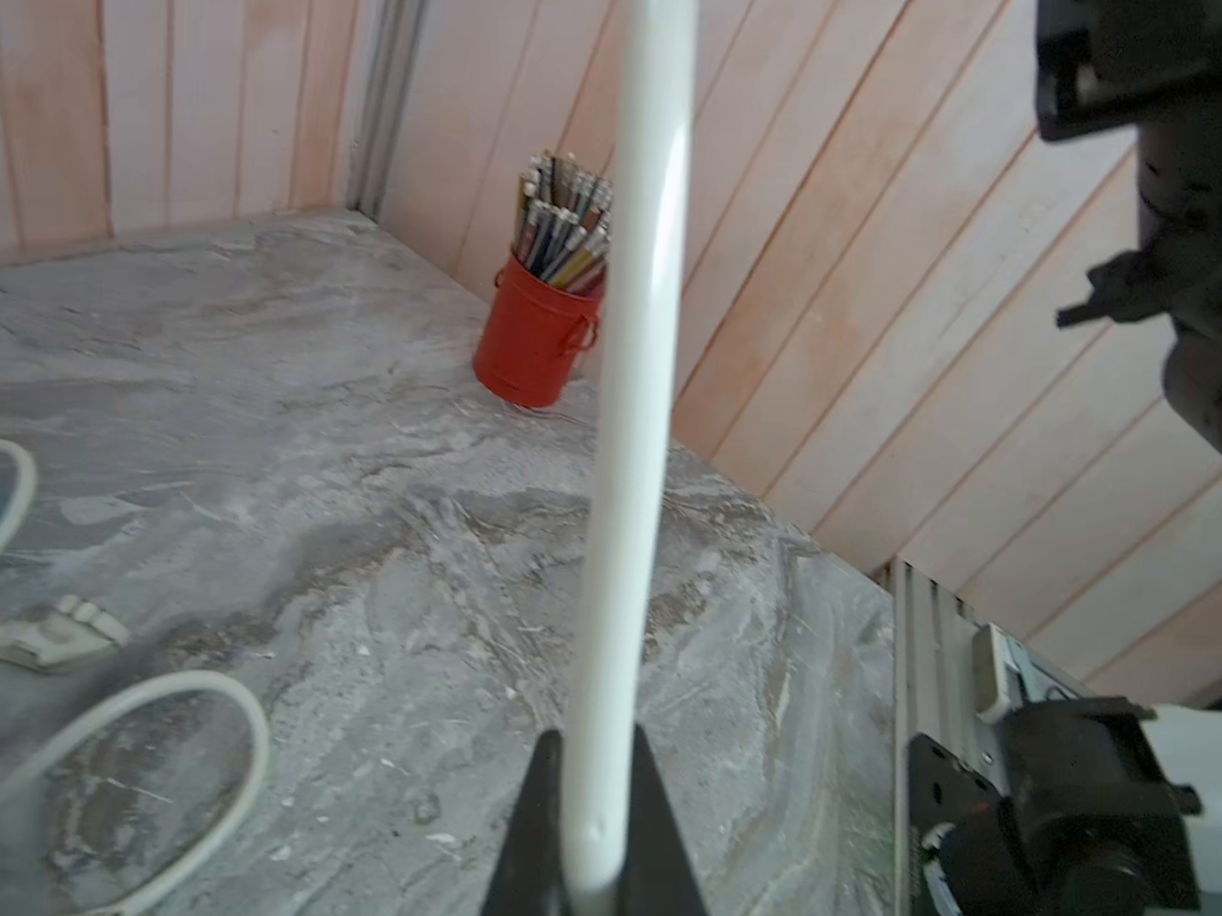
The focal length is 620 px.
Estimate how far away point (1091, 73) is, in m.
0.170
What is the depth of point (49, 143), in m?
0.449
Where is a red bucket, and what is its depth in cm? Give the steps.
Position in the image: (539, 331)
Opposite edges: (504, 398), (555, 288)
Size in pixels = √((555 - 504)² + (398 - 288)²) = 121 px
Actual size ≈ 10.9 cm
Distance = focal length × actual size / size in pixels = 620 × 10.9 / 121 = 55.9 cm
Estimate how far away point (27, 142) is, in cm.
43.8
